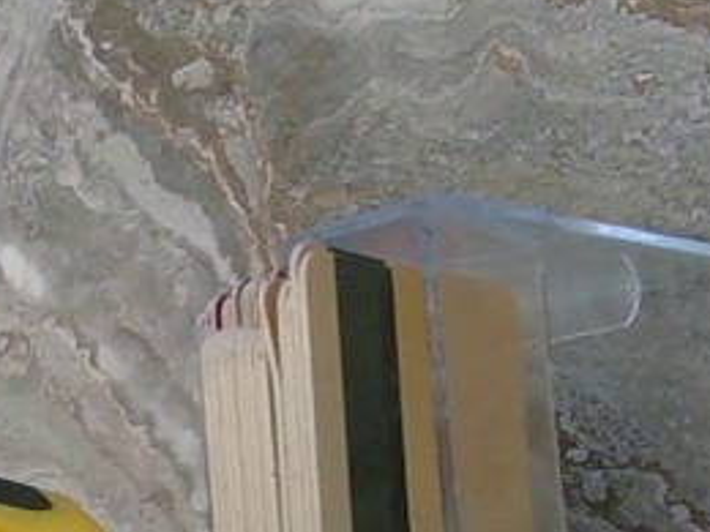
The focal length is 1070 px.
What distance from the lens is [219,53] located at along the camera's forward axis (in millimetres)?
282

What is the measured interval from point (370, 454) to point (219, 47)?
0.676 feet

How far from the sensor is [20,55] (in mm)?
345

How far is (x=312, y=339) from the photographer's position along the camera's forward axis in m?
0.09

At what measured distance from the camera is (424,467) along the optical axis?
96 mm

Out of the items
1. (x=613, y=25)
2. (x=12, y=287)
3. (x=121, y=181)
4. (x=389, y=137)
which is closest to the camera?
(x=613, y=25)

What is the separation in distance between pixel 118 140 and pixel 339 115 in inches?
3.34

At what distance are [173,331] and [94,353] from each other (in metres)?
0.04

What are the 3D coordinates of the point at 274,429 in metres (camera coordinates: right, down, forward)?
(-0.007, 0.015, 0.093)

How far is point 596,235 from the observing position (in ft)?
0.67

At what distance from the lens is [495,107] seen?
0.738 ft

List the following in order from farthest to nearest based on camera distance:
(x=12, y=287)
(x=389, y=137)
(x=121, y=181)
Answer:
1. (x=12, y=287)
2. (x=121, y=181)
3. (x=389, y=137)

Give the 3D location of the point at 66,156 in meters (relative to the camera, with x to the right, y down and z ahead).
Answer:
(-0.088, -0.033, 0.325)

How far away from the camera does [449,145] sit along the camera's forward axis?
0.23 meters

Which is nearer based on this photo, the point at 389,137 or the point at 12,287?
the point at 389,137

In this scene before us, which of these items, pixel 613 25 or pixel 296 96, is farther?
pixel 296 96

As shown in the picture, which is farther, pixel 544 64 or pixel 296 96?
pixel 296 96

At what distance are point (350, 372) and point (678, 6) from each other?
13.5cm

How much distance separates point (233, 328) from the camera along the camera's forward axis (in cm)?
9.8

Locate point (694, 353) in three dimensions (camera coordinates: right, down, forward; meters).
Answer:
(0.060, 0.016, 0.194)

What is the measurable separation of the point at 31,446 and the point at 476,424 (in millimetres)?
258

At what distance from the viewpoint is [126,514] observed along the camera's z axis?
0.30 metres

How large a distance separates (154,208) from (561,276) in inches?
5.27
